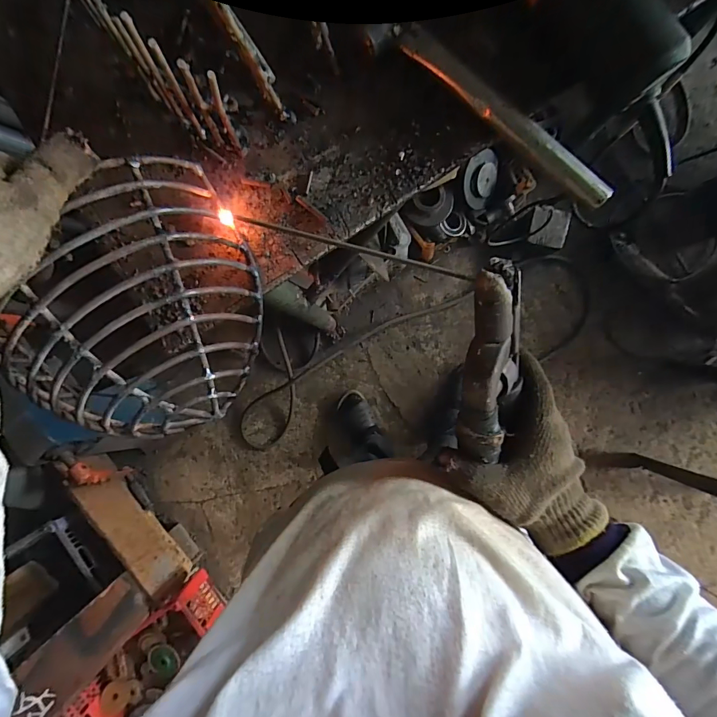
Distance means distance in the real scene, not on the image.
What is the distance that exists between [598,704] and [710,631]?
17.1cm

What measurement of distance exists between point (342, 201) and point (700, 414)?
4.448ft

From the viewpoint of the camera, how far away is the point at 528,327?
4.058 feet

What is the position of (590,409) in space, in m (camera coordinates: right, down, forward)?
(0.692, 0.153, 1.211)

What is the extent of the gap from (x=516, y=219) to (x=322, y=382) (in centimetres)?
72.3

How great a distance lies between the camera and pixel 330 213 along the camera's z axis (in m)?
0.35

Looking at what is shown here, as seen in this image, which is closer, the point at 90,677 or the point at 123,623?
the point at 90,677

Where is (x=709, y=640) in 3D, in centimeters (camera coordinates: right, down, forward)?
(24.3, 19.5, 28.2)

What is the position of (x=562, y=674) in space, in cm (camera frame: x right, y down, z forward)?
(11.3, 17.5, 22.5)

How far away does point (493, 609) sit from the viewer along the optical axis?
0.797 ft

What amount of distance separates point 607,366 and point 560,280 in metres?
0.29

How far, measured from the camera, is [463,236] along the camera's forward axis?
1.17m

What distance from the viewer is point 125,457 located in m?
1.28

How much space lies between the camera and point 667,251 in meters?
1.16

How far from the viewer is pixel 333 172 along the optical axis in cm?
35.5

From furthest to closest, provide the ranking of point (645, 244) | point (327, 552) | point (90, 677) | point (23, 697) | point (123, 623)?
point (645, 244) → point (123, 623) → point (90, 677) → point (23, 697) → point (327, 552)

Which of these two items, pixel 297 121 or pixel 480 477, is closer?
pixel 480 477

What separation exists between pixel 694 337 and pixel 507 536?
3.952ft

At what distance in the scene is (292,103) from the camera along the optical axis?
14.00 inches

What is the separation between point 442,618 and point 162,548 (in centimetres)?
116.9

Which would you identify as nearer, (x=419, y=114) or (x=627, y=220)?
(x=419, y=114)

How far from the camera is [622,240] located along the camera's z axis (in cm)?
110.7

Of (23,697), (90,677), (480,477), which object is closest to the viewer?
(480,477)
